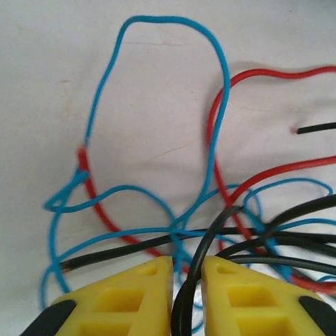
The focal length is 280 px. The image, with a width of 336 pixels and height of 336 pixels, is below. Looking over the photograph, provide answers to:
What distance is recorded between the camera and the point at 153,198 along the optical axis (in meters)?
0.12

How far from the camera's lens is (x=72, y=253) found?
109mm

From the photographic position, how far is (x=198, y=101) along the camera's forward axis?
12.3cm

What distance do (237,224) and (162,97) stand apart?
0.07 m

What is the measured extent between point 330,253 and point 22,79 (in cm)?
13.3

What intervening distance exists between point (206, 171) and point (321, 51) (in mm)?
94

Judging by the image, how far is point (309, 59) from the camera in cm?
14.1

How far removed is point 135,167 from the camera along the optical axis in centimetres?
11.6

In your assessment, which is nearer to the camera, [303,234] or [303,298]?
[303,298]

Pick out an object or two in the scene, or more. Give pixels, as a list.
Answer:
- black cable [182, 297]

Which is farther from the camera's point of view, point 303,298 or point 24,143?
point 24,143

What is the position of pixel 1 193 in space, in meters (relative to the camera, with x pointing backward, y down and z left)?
(-0.101, 0.009, 0.060)

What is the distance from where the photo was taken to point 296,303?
59 millimetres

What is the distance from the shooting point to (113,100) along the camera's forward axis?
11.2 cm

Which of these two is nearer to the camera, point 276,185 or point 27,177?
point 27,177

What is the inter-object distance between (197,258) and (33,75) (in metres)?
0.09

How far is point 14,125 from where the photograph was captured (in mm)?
102

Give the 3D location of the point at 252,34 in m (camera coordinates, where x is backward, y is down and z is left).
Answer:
(-0.130, -0.065, -0.041)
